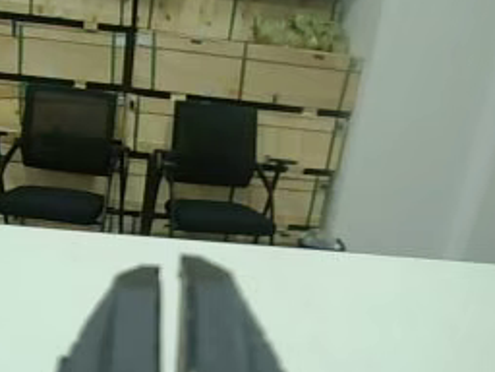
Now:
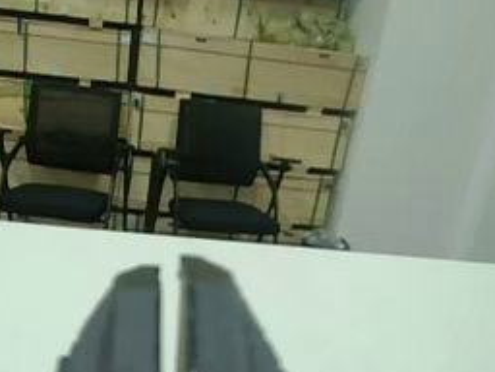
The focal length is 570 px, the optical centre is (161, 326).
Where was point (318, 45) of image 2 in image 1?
[312, 46]
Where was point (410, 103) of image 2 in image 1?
[405, 104]
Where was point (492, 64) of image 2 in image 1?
[486, 65]
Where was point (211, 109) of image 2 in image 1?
[206, 110]
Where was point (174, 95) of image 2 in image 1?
[170, 97]
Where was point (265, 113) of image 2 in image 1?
[261, 114]
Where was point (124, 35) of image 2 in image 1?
[119, 37]
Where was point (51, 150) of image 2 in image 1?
[46, 152]
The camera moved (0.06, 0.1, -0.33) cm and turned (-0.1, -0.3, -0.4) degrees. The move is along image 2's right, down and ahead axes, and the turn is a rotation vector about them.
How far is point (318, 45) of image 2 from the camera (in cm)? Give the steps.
In image 1: (312, 46)
Lens distortion: small
With the camera's turn undone = (312, 46) rotated by (0.1, 0.3, 0.4) degrees = (317, 45)
Parallax in x = 317 - 318 = -1 px, too small to triangulate
Depth by eye ≈ 265.1 cm
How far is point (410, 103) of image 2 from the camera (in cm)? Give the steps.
In image 1: (405, 104)
Lens distortion: small
With the camera's turn undone = (405, 104) rotated by (0.1, 0.3, 0.4) degrees = (410, 104)
Parallax in y = 104 - 103 = 1 px, too small to triangulate
Depth by eye ≈ 239.2 cm
